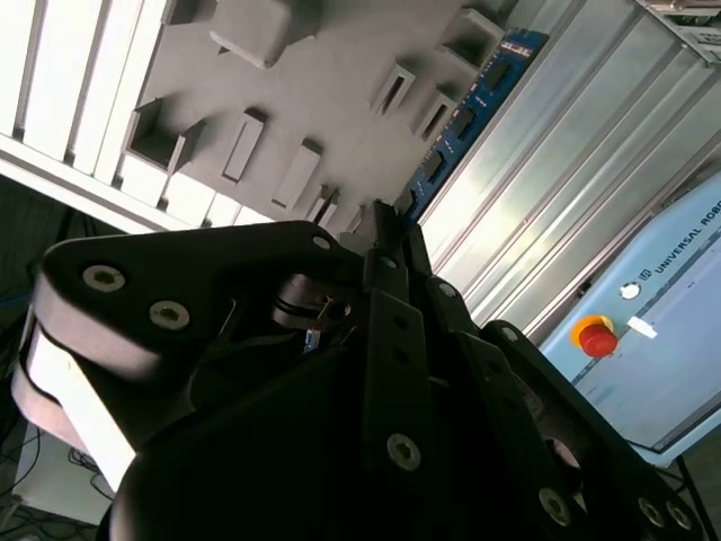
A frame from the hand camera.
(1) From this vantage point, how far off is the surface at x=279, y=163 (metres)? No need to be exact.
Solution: 0.35 metres
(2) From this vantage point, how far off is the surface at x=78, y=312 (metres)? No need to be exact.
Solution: 0.07 metres
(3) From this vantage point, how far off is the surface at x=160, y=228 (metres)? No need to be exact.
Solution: 0.39 metres
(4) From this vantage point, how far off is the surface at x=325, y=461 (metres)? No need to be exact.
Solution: 0.06 metres
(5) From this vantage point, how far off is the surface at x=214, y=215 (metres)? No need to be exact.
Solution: 0.39 metres
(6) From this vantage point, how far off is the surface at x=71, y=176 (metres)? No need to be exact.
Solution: 0.37 metres
